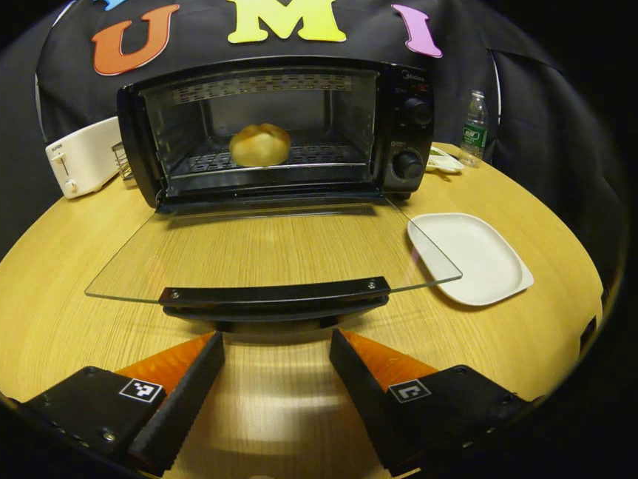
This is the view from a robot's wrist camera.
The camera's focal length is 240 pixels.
Q: Using depth, how far is the surface at column 342, row 191 from the surface at column 389, row 307?
(A) 15.5 cm (B) 10.5 cm
A: A
Q: the depth at the surface at column 228, row 92?
(A) 23.2 cm (B) 36.0 cm (C) 55.9 cm (D) 86.7 cm
A: A
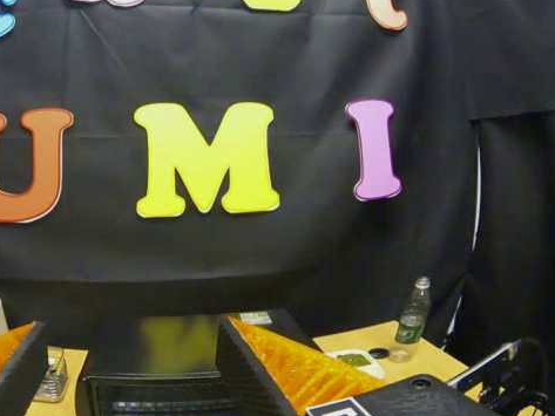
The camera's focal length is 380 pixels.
Q: Using depth, how far is the surface at column 340, row 22 from the surface at column 388, row 324?
(A) 298.1 cm (B) 89.0 cm (C) 162.8 cm (D) 48.6 cm
A: B
Q: the depth at the surface at column 406, row 47?
(A) 98.3 cm (B) 45.8 cm
A: A
